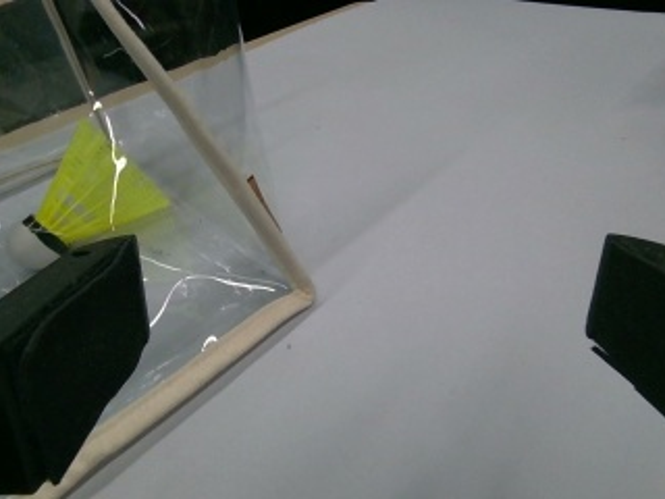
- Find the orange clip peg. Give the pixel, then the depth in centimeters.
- I can't answer that: there isn't an orange clip peg in the photo.
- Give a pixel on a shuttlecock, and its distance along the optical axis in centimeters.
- x=94, y=198, 27 centimetres
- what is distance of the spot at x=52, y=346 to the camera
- 6 centimetres.
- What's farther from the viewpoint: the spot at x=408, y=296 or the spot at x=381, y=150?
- The spot at x=381, y=150.
